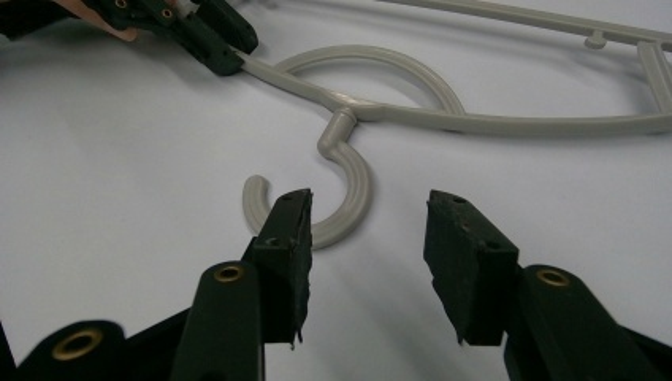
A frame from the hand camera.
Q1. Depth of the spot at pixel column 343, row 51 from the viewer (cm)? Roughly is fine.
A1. Maybe 23 cm.

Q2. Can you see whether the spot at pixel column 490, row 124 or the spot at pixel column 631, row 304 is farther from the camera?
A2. Probably the spot at pixel column 490, row 124.

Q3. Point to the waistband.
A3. I'd need a view that shows the waistband, and this one doesn't.

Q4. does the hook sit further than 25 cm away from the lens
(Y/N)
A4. N

